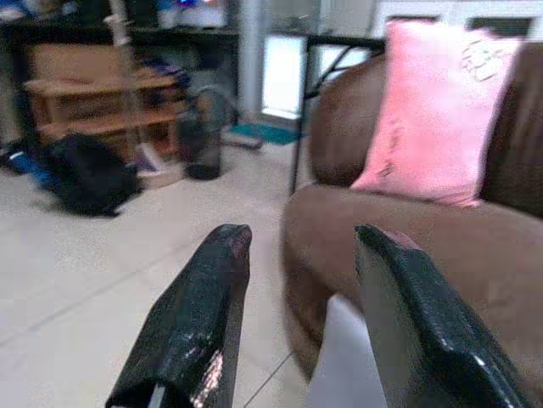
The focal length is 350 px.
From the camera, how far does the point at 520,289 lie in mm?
523

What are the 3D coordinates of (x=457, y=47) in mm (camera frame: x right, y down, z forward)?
(383, -328, 721)

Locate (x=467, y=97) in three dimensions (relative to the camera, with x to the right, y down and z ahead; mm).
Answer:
(396, -219, 707)

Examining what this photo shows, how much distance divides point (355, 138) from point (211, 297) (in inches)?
31.36

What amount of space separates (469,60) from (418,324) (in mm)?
817

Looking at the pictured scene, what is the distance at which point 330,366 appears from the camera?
0.482 meters

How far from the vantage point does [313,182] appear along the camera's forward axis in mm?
911

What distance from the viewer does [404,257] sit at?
0.247ft

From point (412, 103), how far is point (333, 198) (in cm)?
26.3

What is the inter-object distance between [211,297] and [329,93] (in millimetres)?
846

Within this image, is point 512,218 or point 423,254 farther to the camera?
point 512,218

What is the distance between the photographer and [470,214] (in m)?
0.738

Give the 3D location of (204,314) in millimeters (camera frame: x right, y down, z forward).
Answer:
(-12, 20, 61)

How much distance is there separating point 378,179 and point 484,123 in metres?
0.249

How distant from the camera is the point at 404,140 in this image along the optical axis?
737mm

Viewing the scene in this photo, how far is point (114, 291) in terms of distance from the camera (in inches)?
39.93

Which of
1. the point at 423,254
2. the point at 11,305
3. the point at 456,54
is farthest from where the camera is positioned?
the point at 11,305

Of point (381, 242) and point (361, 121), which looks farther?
point (361, 121)

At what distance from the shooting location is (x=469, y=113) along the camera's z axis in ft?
2.331

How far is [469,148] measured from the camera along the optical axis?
728mm

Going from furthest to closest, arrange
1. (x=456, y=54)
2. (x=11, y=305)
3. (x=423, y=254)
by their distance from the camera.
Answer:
(x=11, y=305), (x=456, y=54), (x=423, y=254)

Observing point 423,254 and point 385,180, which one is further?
point 385,180

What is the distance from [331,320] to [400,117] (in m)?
0.468
